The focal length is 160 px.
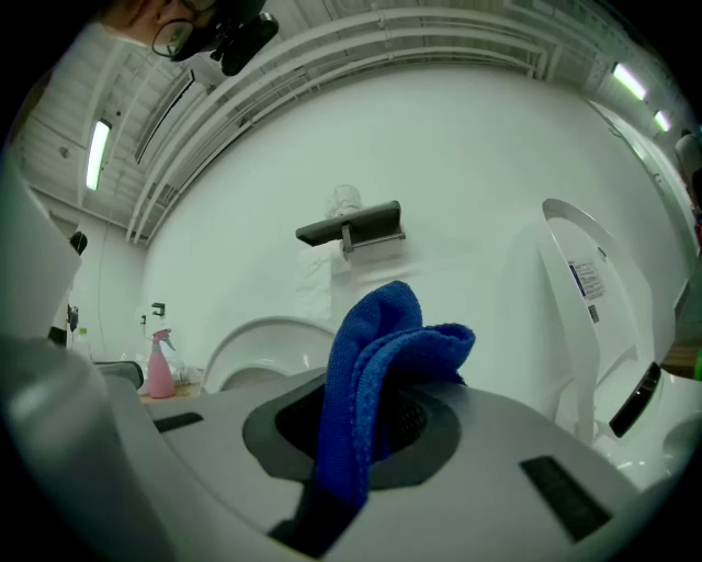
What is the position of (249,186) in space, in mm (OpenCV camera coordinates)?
(-644, -591, 817)

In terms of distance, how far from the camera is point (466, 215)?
0.423m

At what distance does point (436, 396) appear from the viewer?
61 mm

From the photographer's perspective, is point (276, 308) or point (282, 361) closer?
point (282, 361)

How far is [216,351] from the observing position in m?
0.195

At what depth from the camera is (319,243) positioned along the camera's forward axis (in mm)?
510

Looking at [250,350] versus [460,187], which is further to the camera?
[460,187]

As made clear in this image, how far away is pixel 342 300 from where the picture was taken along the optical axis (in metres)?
0.479

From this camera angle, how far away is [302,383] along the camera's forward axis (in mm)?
76

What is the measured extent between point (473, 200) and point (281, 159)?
0.992 meters

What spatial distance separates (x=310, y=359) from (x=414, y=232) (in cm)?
44.3

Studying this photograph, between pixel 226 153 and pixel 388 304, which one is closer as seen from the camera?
pixel 388 304

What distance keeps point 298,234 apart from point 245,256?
15.42 inches

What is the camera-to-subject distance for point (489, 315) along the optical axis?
0.352 meters

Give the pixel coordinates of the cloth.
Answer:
(378, 357)

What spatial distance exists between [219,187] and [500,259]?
1779 millimetres

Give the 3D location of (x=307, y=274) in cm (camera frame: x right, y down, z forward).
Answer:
(-12.0, -2.0, 40.4)

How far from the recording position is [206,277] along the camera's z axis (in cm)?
74.2
